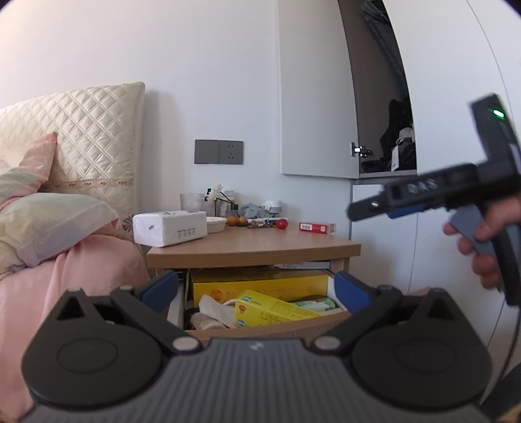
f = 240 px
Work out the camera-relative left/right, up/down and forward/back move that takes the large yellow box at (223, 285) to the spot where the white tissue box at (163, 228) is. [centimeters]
10.6 cm to the left, 10.0 cm up, 0.7 cm back
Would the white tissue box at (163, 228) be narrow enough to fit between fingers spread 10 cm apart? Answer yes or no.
yes
